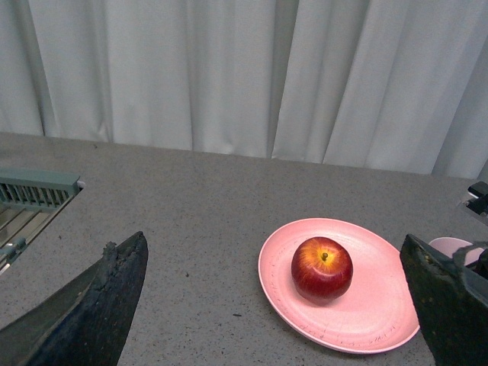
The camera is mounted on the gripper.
In image space, the end effector points at the plate at <371, 319> after moving down.
In the plane at right angles to the fingers, the tool must move to align with the apple by 0.087m right and 0.205m down.
The TCP must translate sideways to align with the plate at <371, 319>, by 0.156m right.
